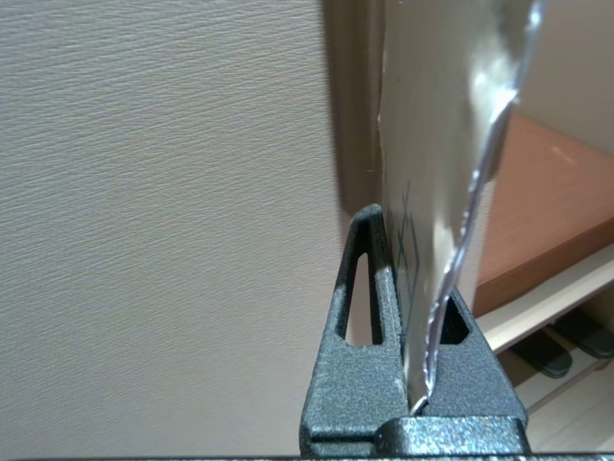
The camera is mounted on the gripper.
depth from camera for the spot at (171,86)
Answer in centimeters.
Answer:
I'd estimate 13.3 centimeters.
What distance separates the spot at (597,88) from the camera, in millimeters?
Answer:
I'd say 776 millimeters.
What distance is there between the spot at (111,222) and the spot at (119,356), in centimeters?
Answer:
roughly 6.4 centimeters
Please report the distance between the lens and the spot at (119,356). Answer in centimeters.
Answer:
It's roughly 17.9 centimeters from the lens.
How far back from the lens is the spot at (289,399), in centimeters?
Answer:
Somewhere near 25.0 centimeters.
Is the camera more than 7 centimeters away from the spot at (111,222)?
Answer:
Yes
